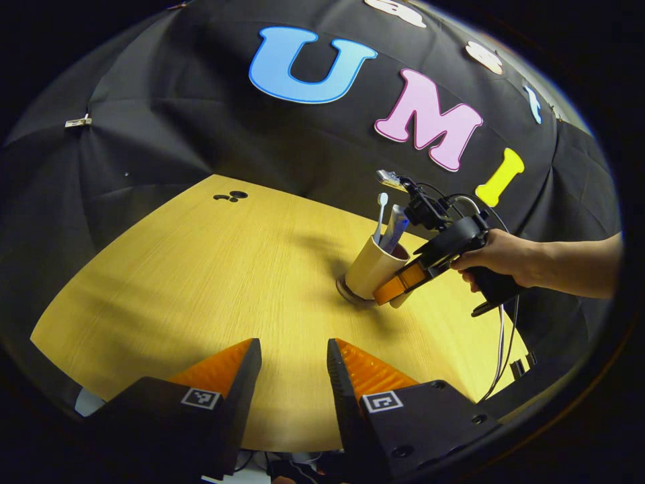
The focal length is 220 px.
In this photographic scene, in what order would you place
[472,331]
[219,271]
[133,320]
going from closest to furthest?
[133,320]
[219,271]
[472,331]

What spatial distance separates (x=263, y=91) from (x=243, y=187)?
1.150 feet

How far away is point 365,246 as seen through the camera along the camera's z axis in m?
0.347

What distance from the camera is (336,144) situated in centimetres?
58.9

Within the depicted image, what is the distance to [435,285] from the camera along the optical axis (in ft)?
1.760

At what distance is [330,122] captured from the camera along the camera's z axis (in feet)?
1.747

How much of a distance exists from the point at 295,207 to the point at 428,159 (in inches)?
19.23

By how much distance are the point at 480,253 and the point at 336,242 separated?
1.187 ft

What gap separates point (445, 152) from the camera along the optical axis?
594 millimetres

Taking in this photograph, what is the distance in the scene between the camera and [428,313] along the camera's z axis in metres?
0.411

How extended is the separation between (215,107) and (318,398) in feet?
2.487

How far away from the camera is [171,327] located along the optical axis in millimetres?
193

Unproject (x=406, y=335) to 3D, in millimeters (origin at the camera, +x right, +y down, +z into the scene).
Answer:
(157, 188, 334)

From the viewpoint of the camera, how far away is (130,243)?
25.9cm

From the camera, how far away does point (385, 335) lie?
320mm

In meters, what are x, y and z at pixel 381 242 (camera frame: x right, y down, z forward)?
(0.098, 0.000, 0.343)

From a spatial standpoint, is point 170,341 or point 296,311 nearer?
point 170,341

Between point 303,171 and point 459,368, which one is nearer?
point 459,368

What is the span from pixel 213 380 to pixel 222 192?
582 mm

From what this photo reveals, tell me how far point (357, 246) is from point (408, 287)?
0.942 feet

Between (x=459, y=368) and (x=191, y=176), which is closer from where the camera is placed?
(x=459, y=368)

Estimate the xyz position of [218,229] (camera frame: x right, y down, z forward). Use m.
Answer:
(-0.212, -0.030, 0.401)

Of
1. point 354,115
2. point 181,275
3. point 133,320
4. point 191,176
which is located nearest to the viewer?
point 133,320
